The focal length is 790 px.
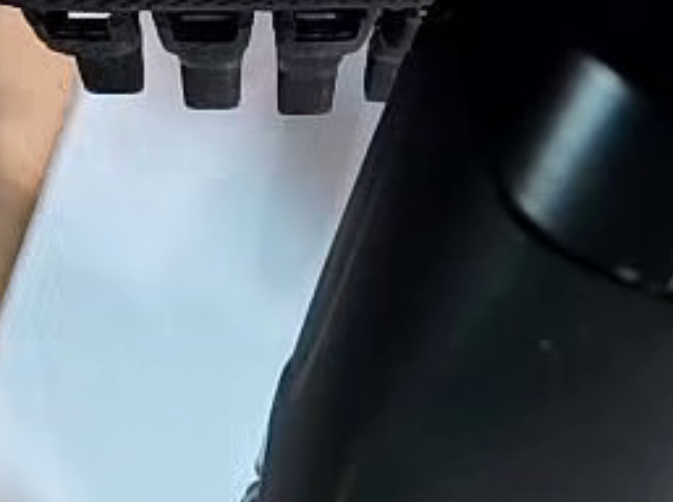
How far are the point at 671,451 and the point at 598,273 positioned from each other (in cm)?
1.6

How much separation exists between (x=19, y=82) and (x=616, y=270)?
418 millimetres

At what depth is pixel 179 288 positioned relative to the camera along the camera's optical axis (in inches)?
13.63

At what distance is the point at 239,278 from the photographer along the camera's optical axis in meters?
0.321

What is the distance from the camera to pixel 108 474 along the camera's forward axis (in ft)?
1.185

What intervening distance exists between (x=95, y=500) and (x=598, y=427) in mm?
345

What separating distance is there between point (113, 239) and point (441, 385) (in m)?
0.346

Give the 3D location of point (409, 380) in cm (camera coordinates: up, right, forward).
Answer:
(-1.0, 0.5, 6.2)

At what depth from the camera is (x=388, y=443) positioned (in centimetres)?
6.5

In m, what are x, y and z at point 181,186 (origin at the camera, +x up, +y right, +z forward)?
(0.028, -0.070, 0.356)

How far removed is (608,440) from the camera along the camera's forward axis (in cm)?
6.0

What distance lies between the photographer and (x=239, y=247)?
0.324 metres

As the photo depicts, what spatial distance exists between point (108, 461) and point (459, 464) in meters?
0.329

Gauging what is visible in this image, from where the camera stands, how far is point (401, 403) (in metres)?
0.063

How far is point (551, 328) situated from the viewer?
0.056m

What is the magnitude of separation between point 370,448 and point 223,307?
10.35 inches

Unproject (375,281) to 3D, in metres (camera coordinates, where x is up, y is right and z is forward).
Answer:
(-0.002, 0.003, 0.063)

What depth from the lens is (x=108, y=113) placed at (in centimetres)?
40.9
